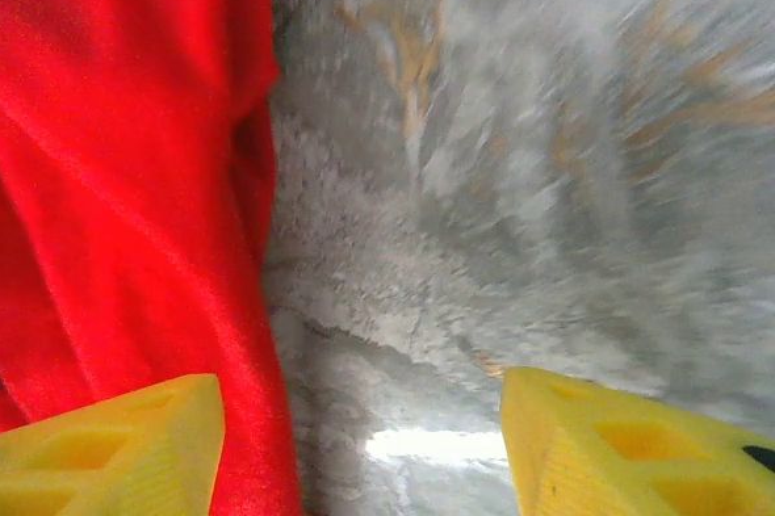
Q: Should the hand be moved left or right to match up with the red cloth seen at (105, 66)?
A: left
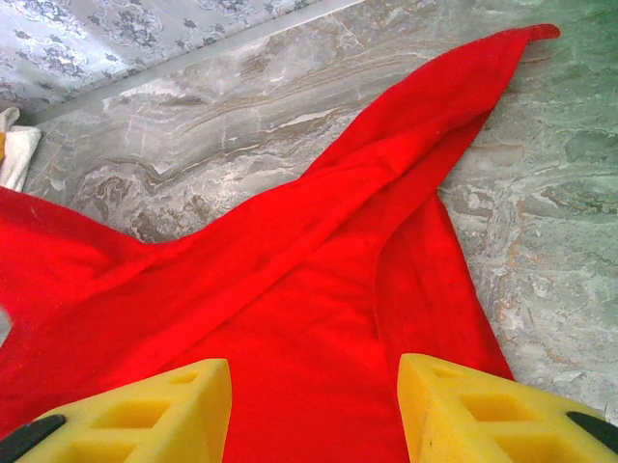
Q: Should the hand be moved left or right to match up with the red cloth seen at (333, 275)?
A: right
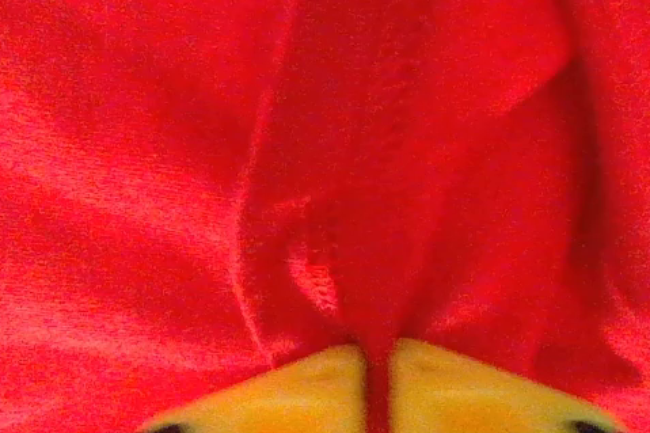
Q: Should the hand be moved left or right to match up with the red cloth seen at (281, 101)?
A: left
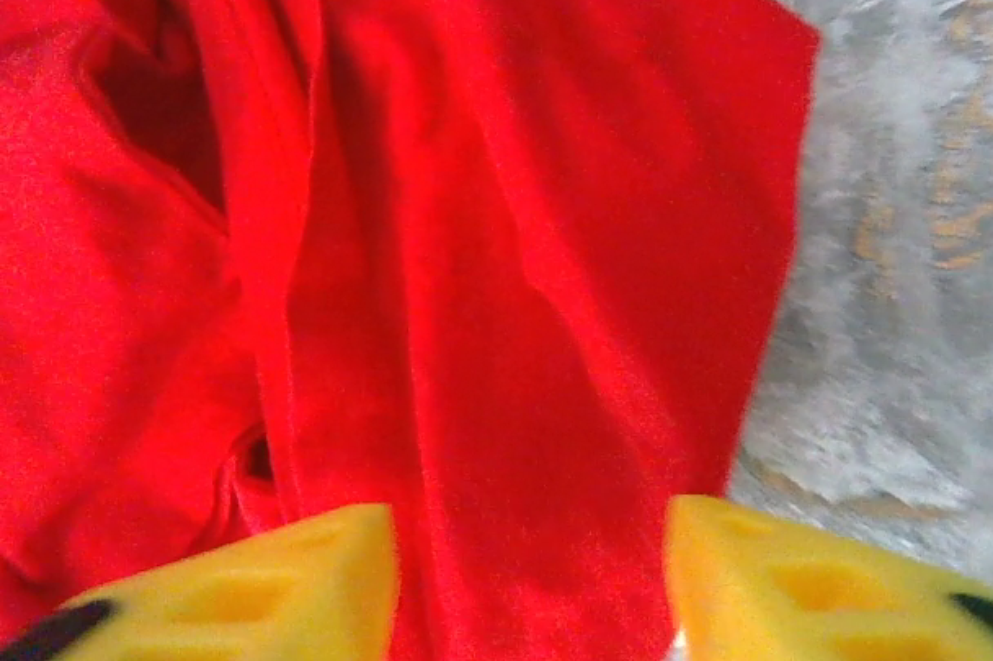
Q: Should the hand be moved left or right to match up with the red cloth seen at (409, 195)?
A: left
